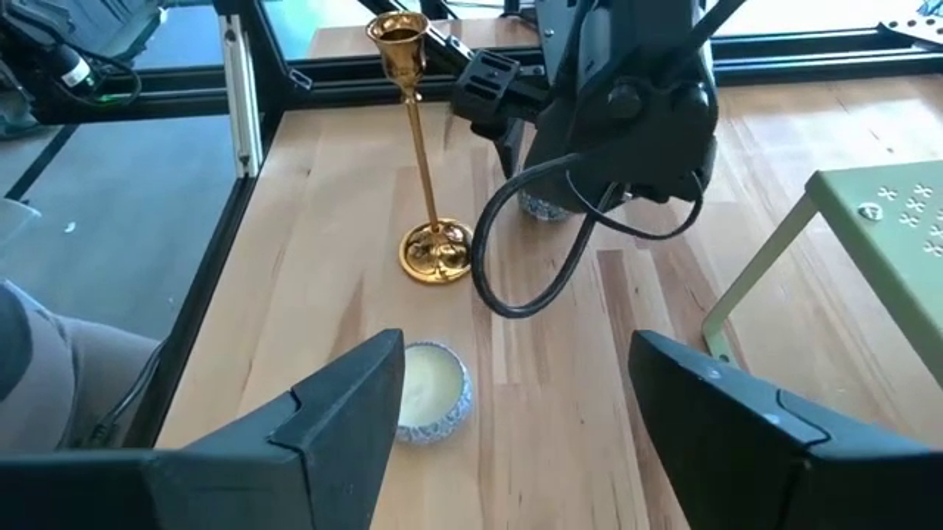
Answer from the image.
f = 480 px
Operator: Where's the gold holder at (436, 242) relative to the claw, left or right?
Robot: left
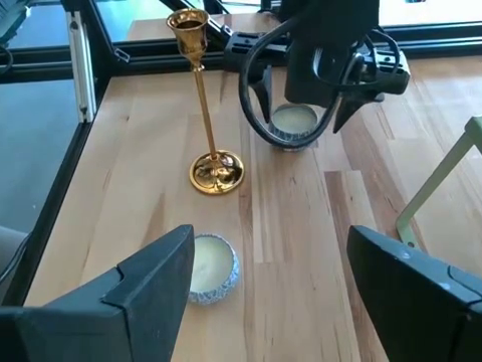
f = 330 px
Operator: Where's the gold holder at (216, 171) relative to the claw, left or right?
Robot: left
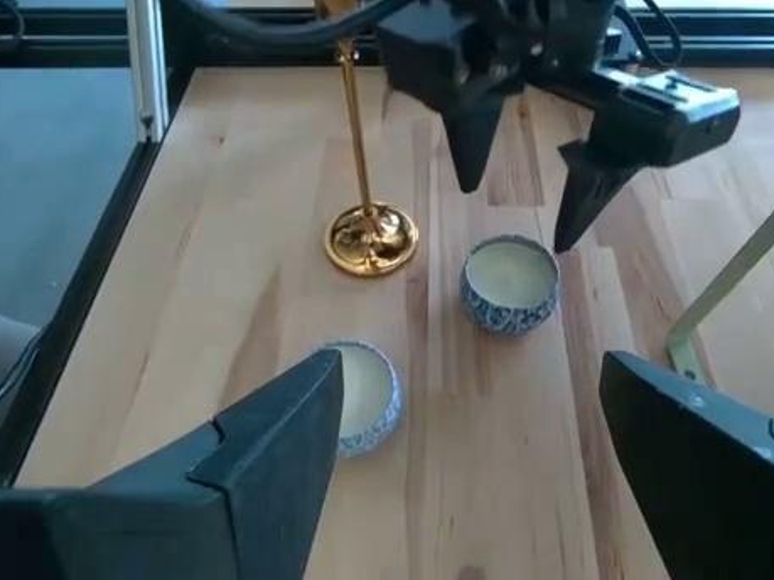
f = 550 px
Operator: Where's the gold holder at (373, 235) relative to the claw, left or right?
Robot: left
